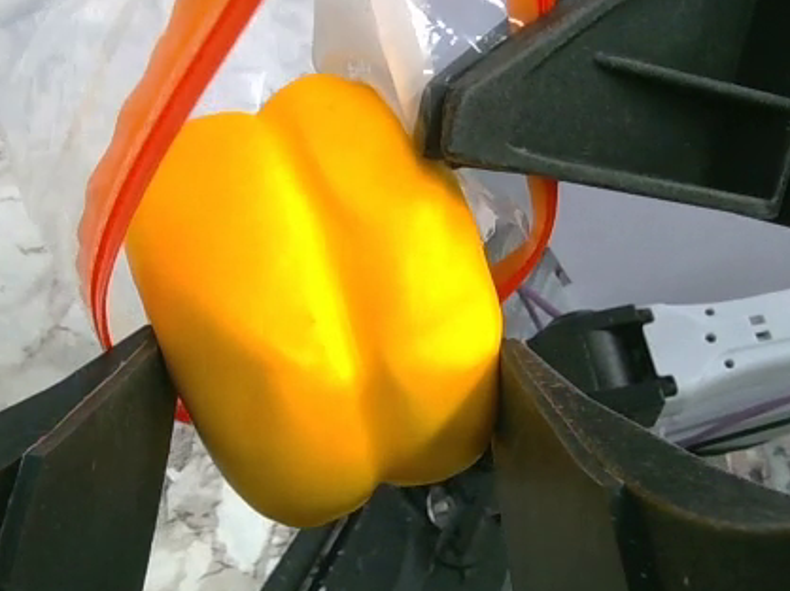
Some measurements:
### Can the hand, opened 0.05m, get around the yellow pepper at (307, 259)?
no

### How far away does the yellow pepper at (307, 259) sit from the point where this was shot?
around 0.126m

